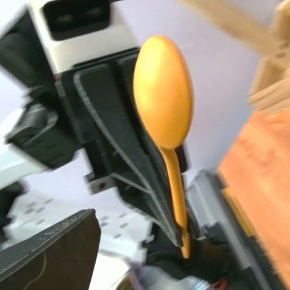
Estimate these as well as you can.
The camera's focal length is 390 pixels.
The additional distance from the camera to the point at (256, 225), beyond the spoon bowl seen at (163, 80), is 0.459 meters.
The point at (11, 120) lies at roughly 0.433 meters from the camera.
In camera coordinates, the point at (85, 128) has a depth of 0.276 meters.
Of the two, the point at (259, 6) and the point at (186, 229), the farther is the point at (259, 6).
